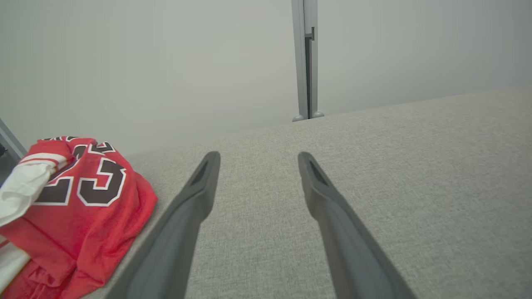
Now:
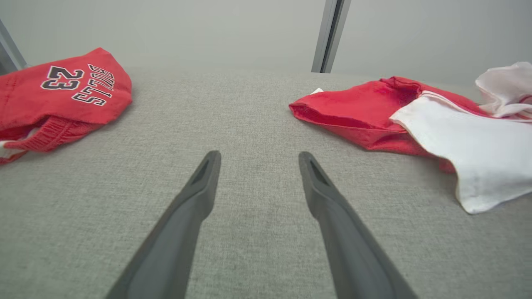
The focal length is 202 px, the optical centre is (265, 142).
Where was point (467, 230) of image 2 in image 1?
[478, 285]
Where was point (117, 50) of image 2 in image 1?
[118, 134]
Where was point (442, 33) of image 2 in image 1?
[411, 50]
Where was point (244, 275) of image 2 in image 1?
out of view
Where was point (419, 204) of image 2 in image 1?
[424, 266]
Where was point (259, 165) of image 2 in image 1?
[259, 253]
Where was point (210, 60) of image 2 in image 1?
[204, 124]
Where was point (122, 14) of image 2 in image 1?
[118, 103]
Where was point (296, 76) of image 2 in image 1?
[282, 134]
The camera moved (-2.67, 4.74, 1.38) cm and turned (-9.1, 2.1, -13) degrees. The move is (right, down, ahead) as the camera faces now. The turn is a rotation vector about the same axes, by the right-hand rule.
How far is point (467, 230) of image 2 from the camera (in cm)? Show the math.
Same point in image 1: (478, 285)
Lens distortion: too large to triangulate
Depth by eye ≈ 14.3 cm
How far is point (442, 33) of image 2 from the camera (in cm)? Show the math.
Same point in image 1: (411, 50)
Lens distortion: too large to triangulate
Depth by eye ≈ 55.8 cm
